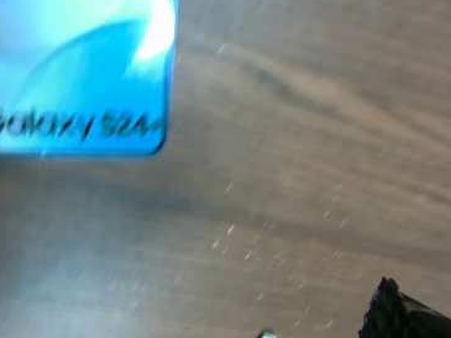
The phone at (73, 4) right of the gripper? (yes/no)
No
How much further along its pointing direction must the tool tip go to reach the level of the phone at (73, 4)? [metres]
0.09 metres
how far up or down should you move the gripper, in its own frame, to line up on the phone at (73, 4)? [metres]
0.06 metres up
